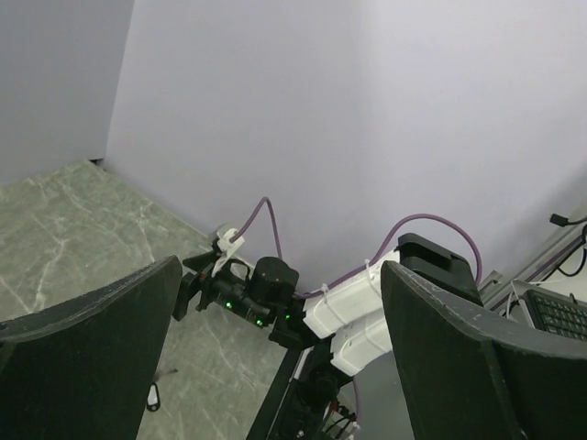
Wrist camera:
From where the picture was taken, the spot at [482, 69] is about 63 centimetres away.
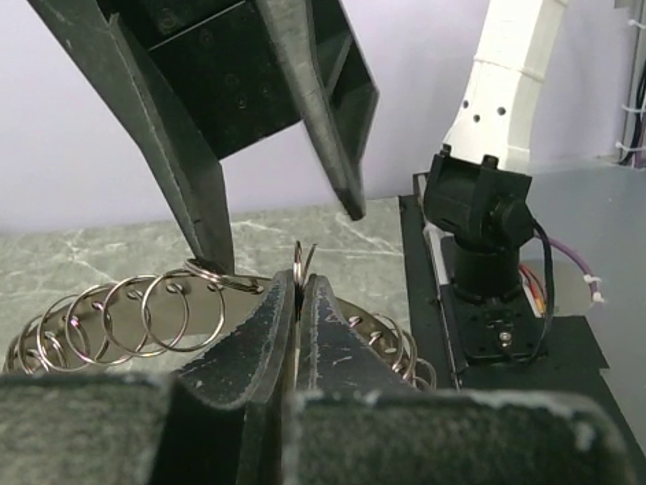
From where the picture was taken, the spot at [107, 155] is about 81 centimetres away.
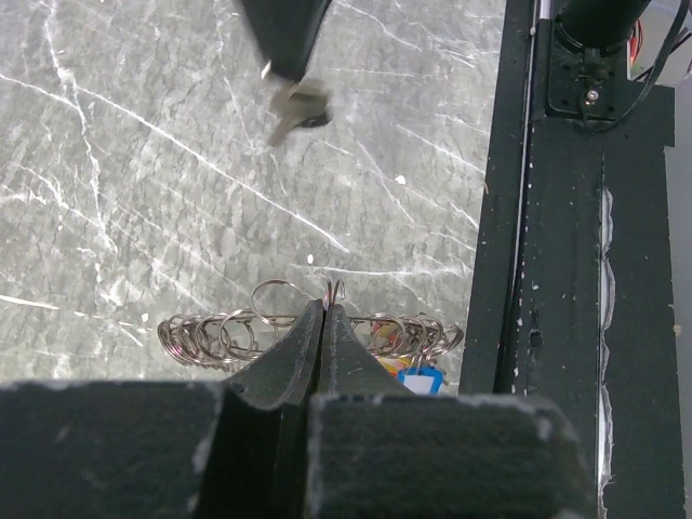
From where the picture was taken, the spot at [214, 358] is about 34 centimetres away.
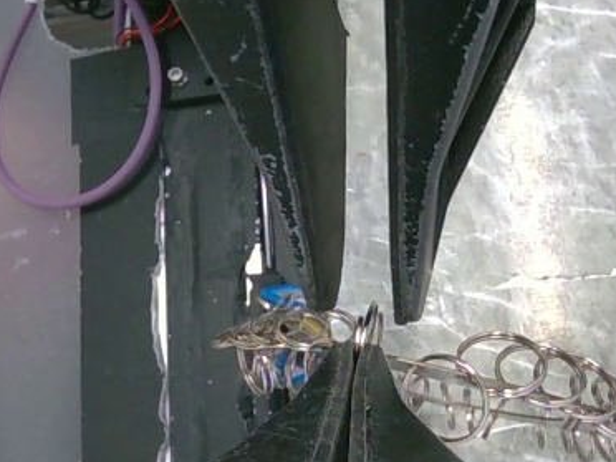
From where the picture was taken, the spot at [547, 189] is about 38 centimetres away.
